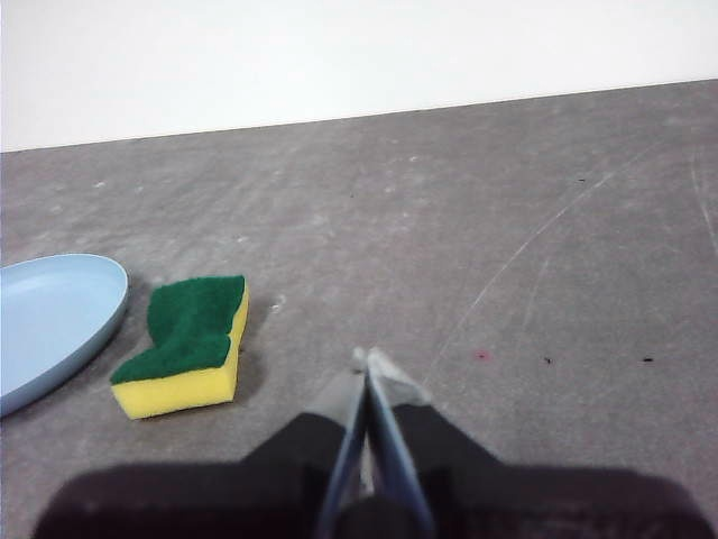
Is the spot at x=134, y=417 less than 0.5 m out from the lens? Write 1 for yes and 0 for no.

1

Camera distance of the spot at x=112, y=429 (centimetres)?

30.0 cm

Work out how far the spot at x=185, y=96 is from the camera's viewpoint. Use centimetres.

80.7 cm

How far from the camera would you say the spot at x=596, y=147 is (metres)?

0.536 m

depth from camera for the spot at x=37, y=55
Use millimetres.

805 mm

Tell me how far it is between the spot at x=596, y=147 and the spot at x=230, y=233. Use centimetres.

38.9 cm

